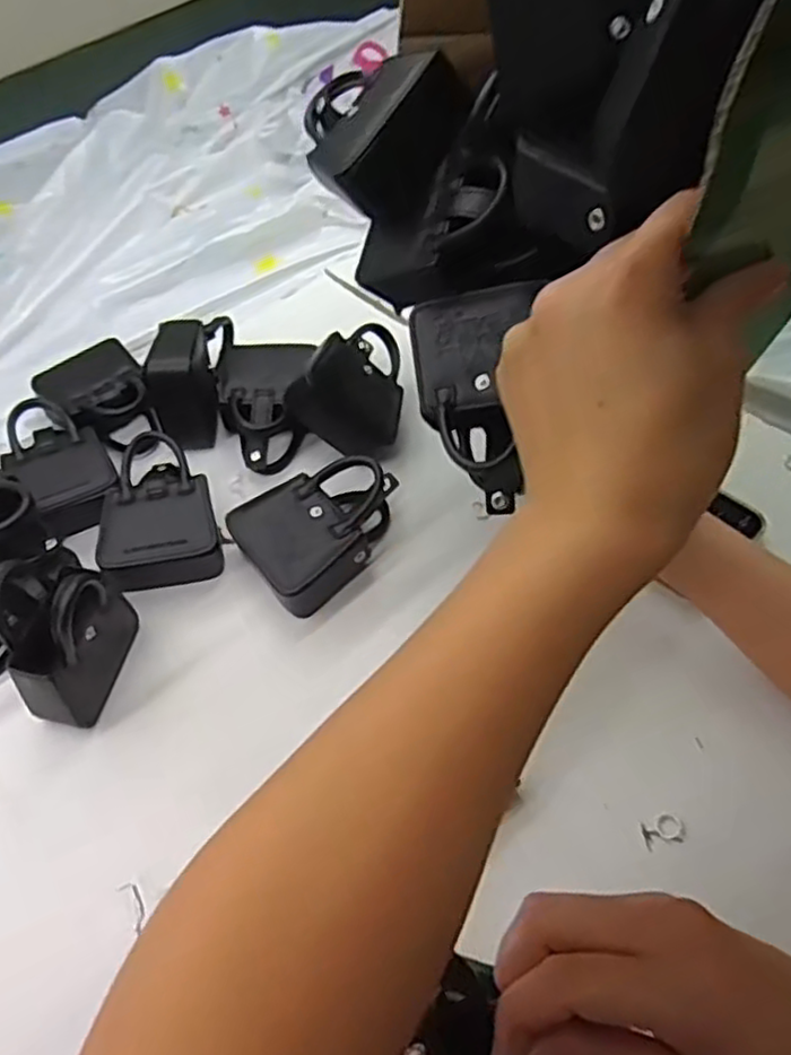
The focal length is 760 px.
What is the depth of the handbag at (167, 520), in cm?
49.7
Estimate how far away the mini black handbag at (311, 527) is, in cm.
47.6
